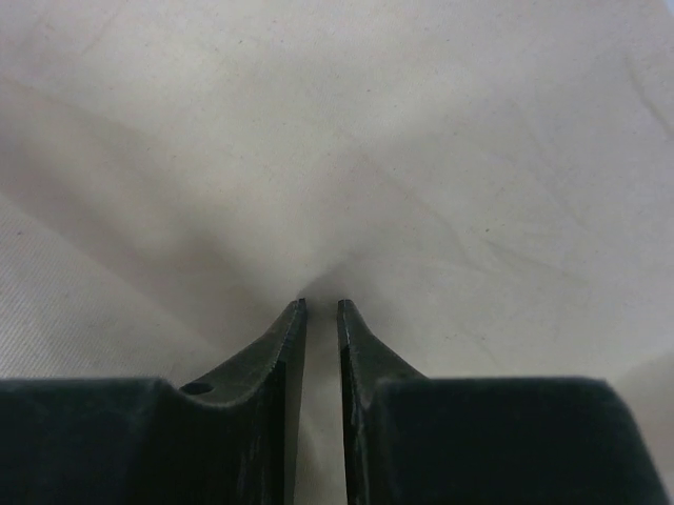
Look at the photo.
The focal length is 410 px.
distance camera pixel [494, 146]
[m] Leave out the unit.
0.137
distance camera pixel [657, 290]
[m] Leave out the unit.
0.155
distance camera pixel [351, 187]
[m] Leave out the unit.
0.140
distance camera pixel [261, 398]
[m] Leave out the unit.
0.066
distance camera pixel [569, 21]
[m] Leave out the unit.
0.127
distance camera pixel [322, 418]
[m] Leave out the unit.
0.167
